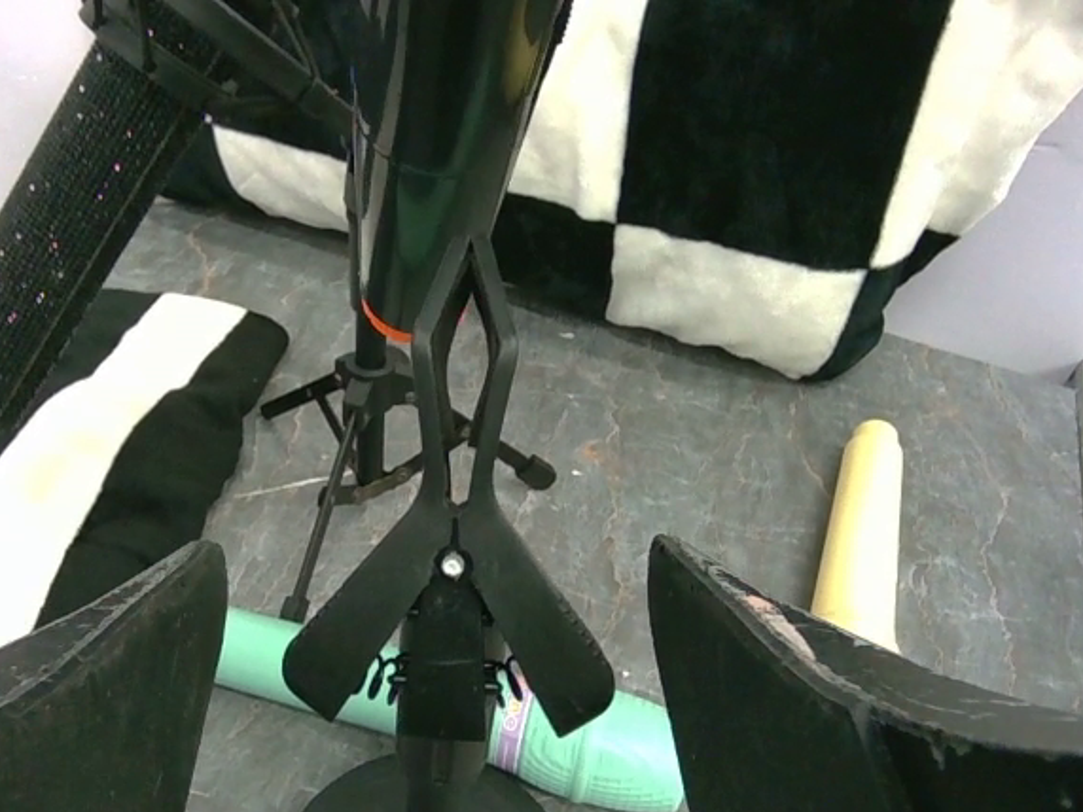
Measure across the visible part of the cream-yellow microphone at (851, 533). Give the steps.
Actual span ≈ 3.5 cm
Endpoints: (826, 532), (898, 535)
Span in pixels = √((898 - 826)² + (535 - 532)²) = 72 px
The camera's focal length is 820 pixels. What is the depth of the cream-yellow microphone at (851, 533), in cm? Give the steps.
Distance = focal length · actual span / span in pixels = 820 · 3.5 / 72 = 39.9 cm
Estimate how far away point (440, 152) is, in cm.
15.5
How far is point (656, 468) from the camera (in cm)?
47.5
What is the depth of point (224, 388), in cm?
46.4
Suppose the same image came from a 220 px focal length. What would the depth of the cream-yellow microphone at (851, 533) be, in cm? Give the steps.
Distance = focal length · actual span / span in pixels = 220 · 3.5 / 72 = 10.7 cm
